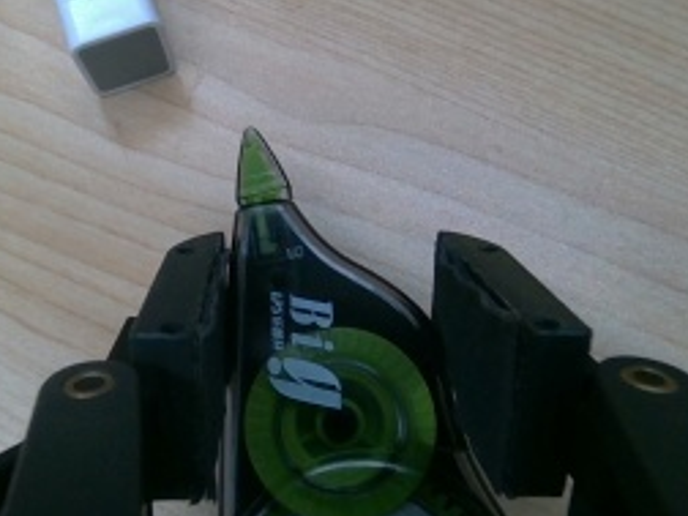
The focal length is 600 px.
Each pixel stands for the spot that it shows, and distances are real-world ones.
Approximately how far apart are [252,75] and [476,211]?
6.0 cm

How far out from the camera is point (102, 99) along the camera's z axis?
132 mm

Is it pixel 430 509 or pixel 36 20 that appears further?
pixel 36 20

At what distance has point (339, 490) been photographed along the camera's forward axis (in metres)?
0.080

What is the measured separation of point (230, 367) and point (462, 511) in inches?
1.45

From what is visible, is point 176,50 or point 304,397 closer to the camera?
point 304,397

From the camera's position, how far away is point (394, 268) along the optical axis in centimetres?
12.7

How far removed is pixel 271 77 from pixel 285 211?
6.0 cm

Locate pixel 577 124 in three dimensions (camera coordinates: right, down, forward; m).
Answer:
(0.052, -0.030, 0.139)

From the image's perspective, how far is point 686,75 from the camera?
0.475 feet

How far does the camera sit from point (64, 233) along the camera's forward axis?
12.3 cm

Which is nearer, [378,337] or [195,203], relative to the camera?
[378,337]

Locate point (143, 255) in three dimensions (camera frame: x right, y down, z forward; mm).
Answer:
(-43, -1, 123)

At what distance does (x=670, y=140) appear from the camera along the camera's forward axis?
140 mm

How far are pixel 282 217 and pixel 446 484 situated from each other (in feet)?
0.141

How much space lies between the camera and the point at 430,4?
5.72 inches

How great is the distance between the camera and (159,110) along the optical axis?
0.133 meters

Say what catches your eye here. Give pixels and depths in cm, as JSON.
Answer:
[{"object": "green correction tape dispenser", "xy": [323, 375], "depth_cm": 8.3}]
